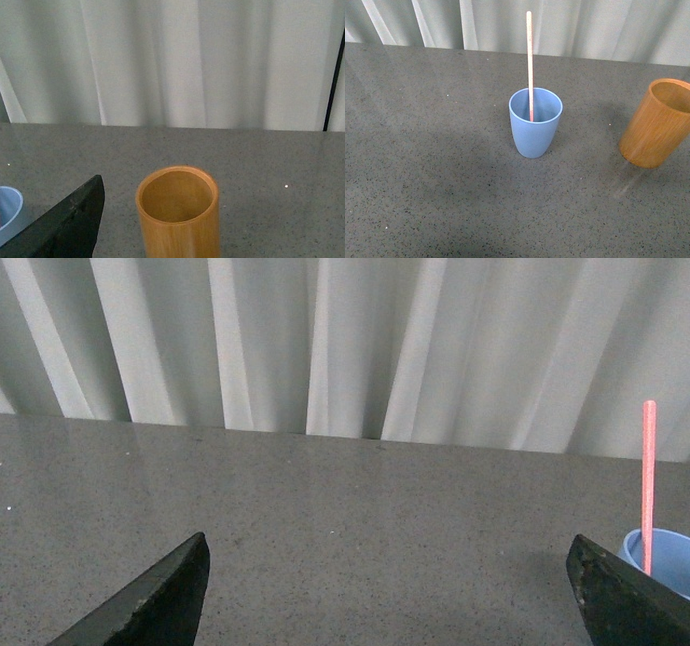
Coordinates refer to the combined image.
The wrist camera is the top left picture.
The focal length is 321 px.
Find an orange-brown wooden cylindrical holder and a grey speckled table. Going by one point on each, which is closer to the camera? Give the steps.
Orange-brown wooden cylindrical holder: at (179, 233), depth ≈ 28.1 cm
Grey speckled table: at (301, 198), depth ≈ 47.8 cm
Depths: 28.1 < 47.8
Answer: orange-brown wooden cylindrical holder
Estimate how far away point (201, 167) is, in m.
0.547
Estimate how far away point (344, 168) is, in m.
0.535
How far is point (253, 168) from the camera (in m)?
0.540
